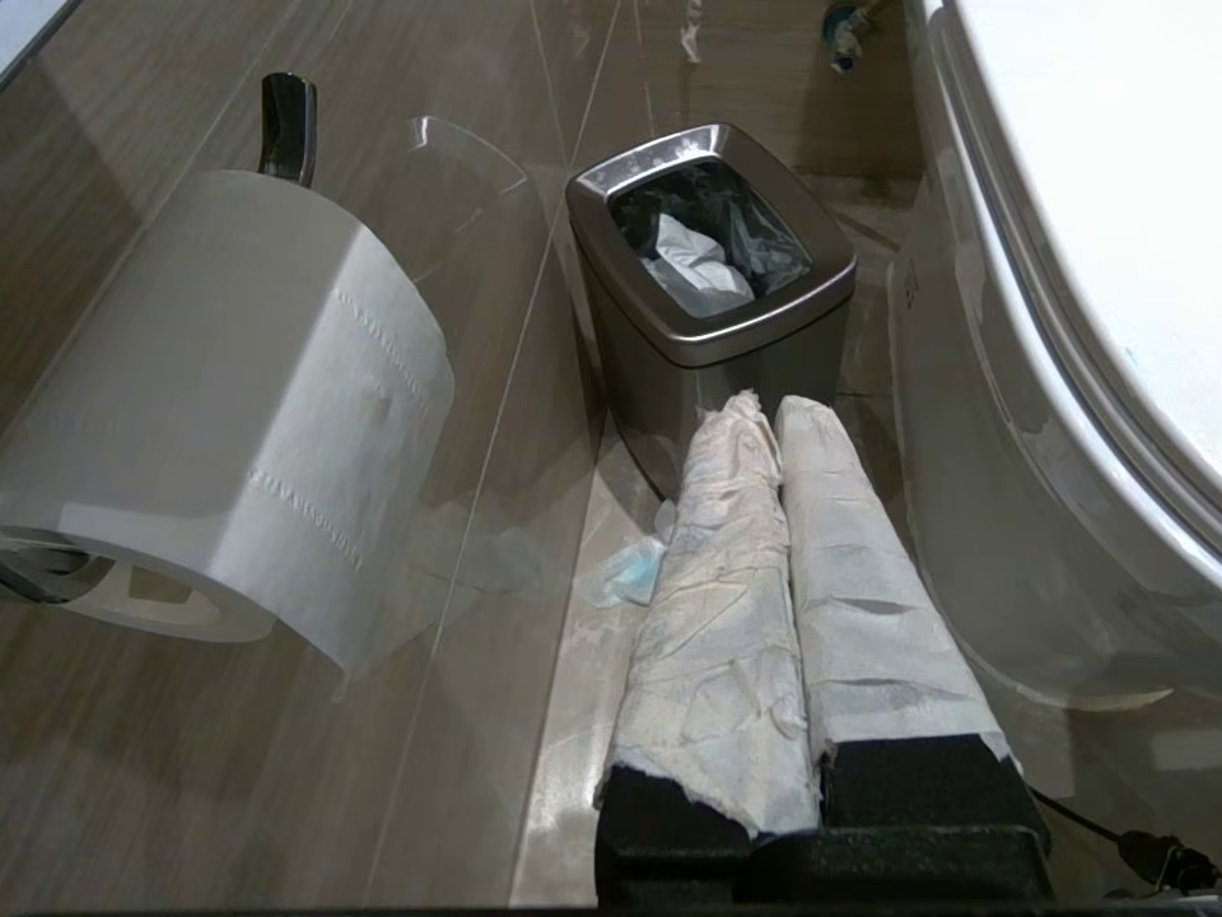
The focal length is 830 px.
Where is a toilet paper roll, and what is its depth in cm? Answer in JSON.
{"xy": [217, 450], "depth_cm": 16.4}
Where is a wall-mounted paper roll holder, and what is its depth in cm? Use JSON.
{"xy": [8, 564], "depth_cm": 14.0}
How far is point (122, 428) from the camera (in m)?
0.158
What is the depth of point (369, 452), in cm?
20.2
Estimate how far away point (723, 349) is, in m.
0.555
